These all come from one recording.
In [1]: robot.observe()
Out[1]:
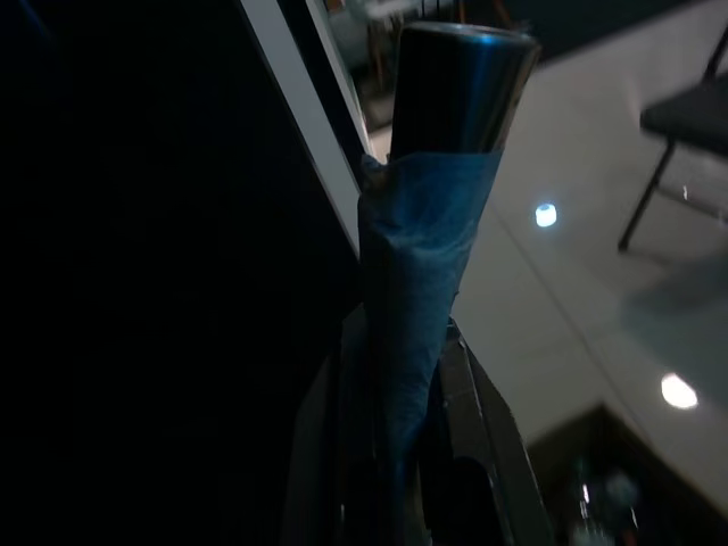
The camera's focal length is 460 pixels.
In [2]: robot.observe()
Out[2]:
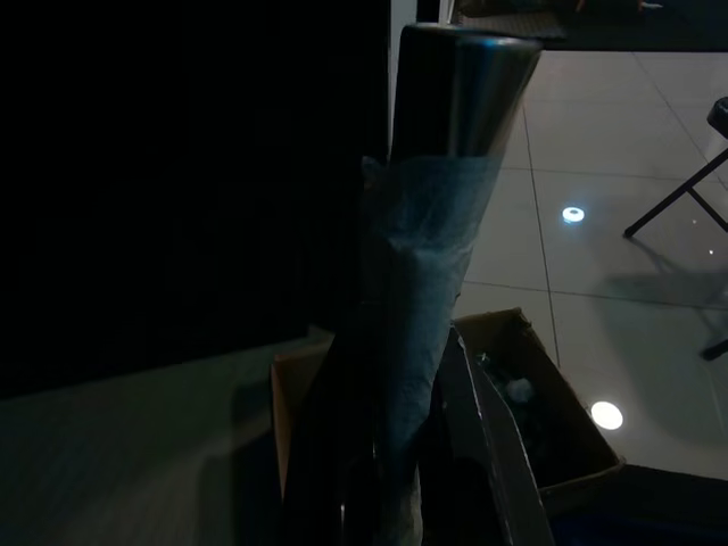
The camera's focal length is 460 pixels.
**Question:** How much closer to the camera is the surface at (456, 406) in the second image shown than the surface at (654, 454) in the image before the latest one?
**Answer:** 58.3 centimeters

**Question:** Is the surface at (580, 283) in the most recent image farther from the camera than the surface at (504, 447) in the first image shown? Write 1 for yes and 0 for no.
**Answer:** 1

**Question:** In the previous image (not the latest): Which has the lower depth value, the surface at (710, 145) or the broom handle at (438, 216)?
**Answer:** The broom handle at (438, 216)

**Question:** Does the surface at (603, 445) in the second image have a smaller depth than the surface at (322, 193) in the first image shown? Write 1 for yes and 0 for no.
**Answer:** 0

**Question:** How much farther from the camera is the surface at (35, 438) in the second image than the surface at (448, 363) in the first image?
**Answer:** 76.8 centimeters

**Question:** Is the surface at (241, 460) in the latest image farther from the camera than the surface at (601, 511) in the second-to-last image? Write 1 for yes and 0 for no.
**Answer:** 1

